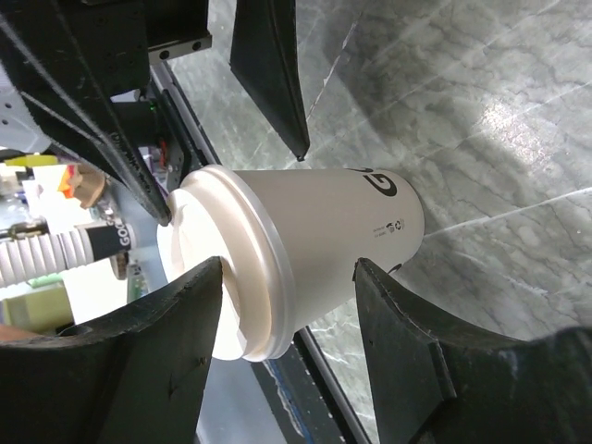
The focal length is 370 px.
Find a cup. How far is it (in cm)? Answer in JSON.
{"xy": [290, 231], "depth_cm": 13.8}
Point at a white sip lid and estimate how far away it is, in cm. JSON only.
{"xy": [220, 219], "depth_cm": 13.4}
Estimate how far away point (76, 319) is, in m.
2.188
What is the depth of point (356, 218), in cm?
16.5
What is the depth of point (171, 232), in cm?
16.9
